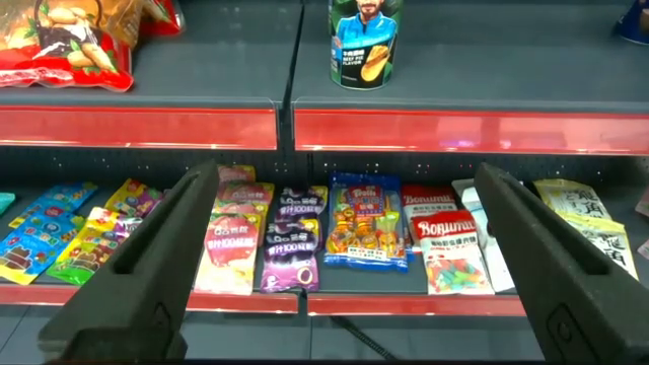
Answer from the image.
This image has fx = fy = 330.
1. How far does pixel <313, 116> lie from the point of view of this shot? (in meters)
0.311
2. how far behind pixel <569, 39>, depth-wise, is pixel <393, 321>? (in meters)
0.474
3. Compute the depth of the green can seen at <366, 41> in camera coordinates. (in meters)
0.301
